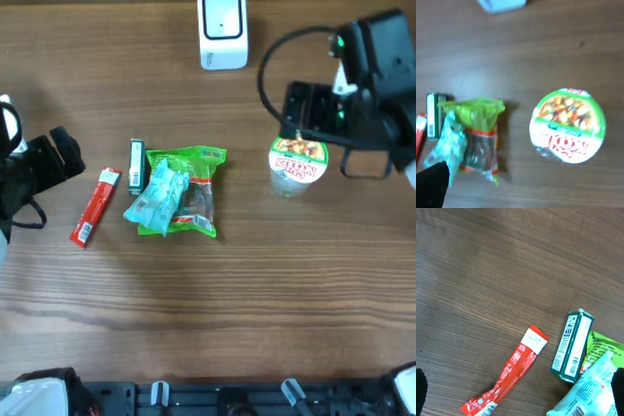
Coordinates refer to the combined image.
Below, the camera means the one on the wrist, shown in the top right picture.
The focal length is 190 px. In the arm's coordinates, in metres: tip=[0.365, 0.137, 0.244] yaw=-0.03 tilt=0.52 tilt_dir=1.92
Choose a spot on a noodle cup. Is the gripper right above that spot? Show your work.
Noodle cup: at (568, 124)
Where the gripper would land: (562, 136)
Offset right in the image ≈ 0.007 m
Offset up in the image ≈ 0.015 m
Image right, in the arm's axes = (cos(yaw), sin(yaw)) = (cos(-0.03), sin(-0.03)) = (1.000, -0.030)
Image up, in the arm's axes = (-sin(yaw), cos(yaw)) = (0.030, 1.000)
Move = offset right × image right + offset up × image up = 0.007 × (1.000, -0.030) + 0.015 × (0.030, 1.000) = (0.007, 0.015) m
Target = tip + move = (0.365, 0.137) + (0.007, 0.015) = (0.372, 0.152) m
Distance to move = √(0.007² + 0.015²) = 0.017 m
Lined up (within 0.02 m)? 0.017 < 0.02, so yes
